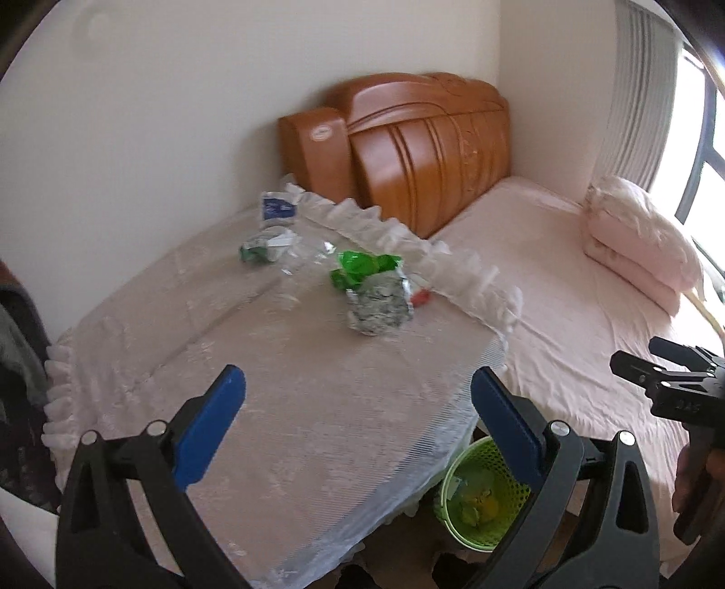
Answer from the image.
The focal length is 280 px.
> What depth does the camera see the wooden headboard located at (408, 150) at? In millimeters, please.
Approximately 714 millimeters.
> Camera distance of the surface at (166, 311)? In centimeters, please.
37.8 centimeters.
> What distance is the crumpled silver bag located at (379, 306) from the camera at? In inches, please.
About 14.1 inches.
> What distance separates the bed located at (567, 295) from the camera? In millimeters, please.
It's 769 millimeters away.
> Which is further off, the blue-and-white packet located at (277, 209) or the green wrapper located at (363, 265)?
I think the blue-and-white packet.
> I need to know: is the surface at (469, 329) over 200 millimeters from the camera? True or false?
True.
